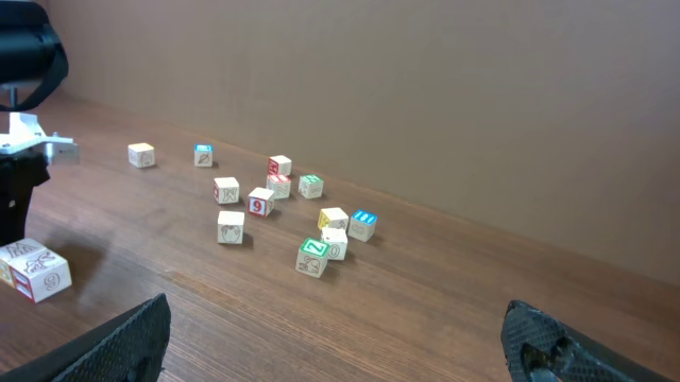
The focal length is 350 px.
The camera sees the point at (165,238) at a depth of 41.0 cm.
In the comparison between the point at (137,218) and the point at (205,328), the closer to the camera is the point at (205,328).
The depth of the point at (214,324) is 31.0 cm.
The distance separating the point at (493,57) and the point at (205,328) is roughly 51.9 cm.
